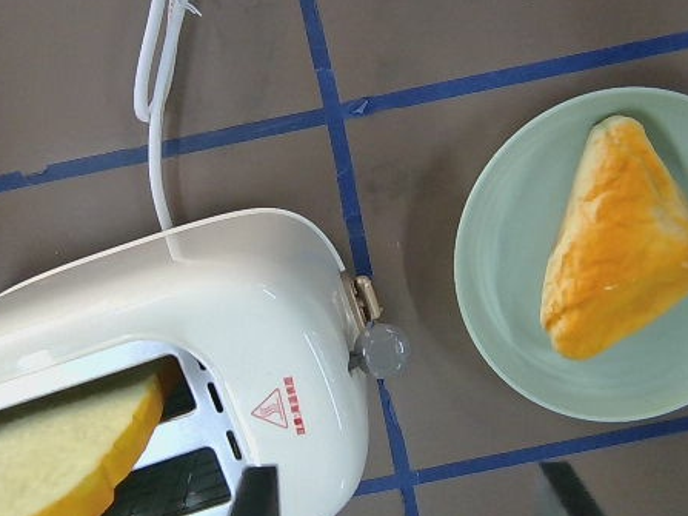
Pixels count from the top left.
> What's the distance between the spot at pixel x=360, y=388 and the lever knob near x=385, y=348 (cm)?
approx. 2 cm
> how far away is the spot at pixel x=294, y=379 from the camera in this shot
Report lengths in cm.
approx. 28 cm
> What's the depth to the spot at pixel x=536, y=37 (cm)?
approx. 41 cm
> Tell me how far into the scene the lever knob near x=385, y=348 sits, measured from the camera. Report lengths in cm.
approx. 31 cm
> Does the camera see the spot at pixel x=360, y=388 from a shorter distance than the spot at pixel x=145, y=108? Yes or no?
yes
